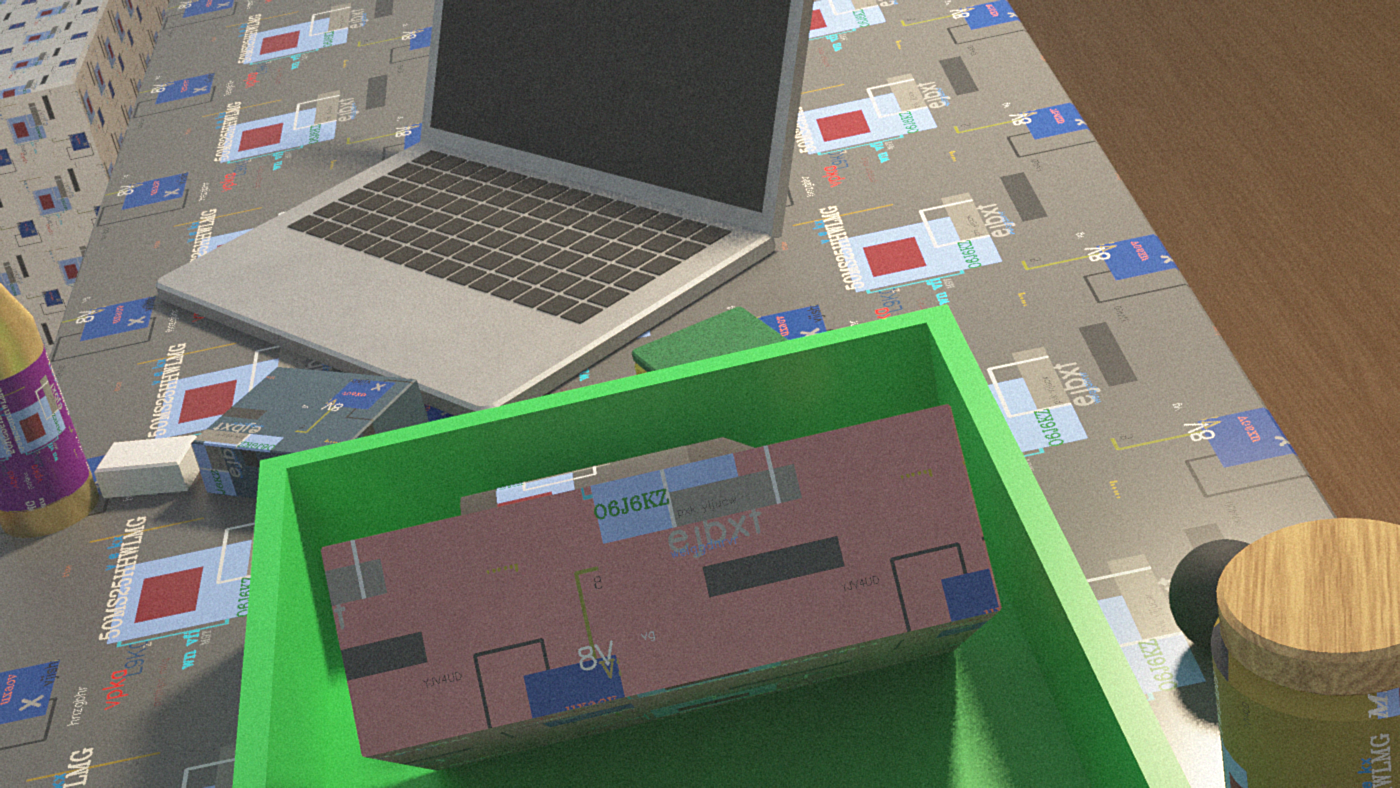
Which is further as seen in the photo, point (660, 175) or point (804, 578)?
point (660, 175)

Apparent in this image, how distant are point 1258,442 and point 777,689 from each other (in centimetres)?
25.4

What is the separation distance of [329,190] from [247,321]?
161mm

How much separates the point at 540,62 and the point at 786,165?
20.3 centimetres

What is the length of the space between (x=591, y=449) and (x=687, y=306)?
0.744ft

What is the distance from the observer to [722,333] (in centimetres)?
110.9

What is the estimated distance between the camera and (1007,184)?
1250mm

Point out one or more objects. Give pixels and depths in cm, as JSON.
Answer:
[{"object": "block", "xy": [147, 467], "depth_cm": 111.8}, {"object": "laptop", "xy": [534, 198], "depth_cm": 132.0}]

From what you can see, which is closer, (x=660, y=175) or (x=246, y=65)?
(x=660, y=175)

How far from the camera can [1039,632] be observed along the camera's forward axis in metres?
0.85

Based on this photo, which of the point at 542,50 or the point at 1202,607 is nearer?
the point at 1202,607

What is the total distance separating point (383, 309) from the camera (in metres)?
1.23

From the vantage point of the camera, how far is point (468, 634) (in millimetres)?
728

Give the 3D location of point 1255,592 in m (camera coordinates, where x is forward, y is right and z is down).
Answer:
(0.665, 0.160, 0.057)

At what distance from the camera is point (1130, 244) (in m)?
1.16

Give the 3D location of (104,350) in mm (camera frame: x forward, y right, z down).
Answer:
(1282, -331, -24)

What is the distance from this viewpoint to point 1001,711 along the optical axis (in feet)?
2.81

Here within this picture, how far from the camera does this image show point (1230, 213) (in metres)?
2.56
